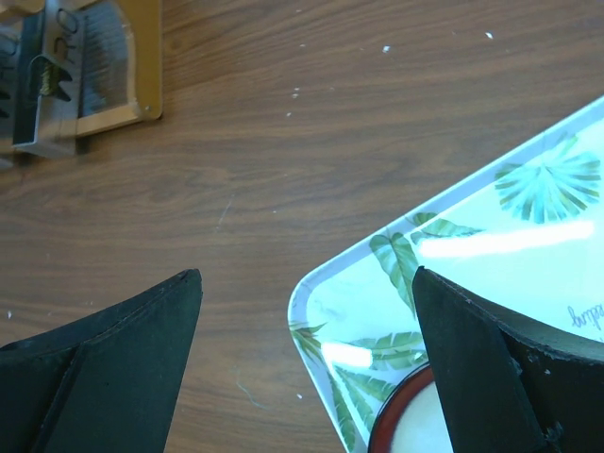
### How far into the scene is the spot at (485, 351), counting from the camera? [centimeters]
Estimated at 8.8 centimeters.

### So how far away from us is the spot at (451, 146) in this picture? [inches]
Roughly 12.1 inches.

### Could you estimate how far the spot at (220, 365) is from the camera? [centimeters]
It's roughly 37.5 centimeters from the lens.

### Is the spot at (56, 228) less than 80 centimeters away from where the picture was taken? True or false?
true

